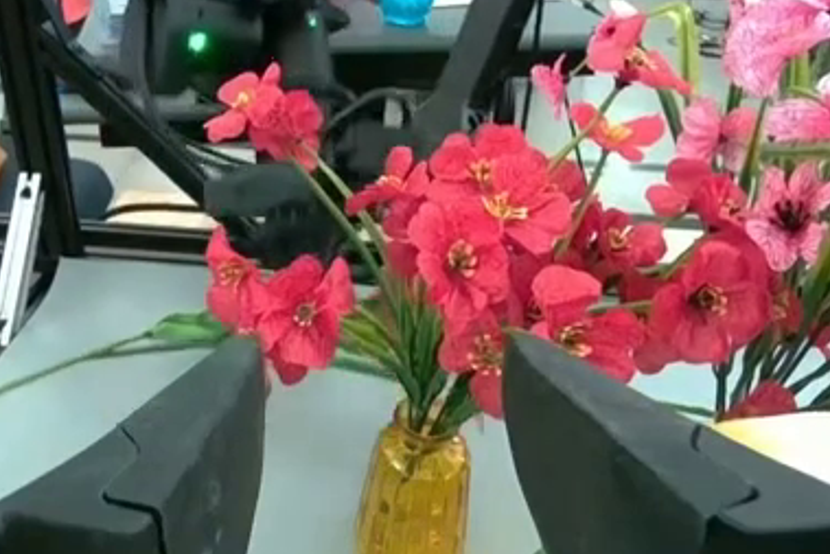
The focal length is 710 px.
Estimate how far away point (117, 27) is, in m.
1.088
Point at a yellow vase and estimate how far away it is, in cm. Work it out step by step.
Location: (412, 509)
Edges: (365, 490), (468, 511)
Apparent span = sqrt((468 - 365)**2 + (511 - 490)**2) = 105 px
Physical span ~ 6.0 cm
Depth = focal length * physical span / apparent span = 710 * 6.0 / 105 = 40.6 cm
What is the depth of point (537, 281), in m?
0.198
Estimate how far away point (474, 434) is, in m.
0.516
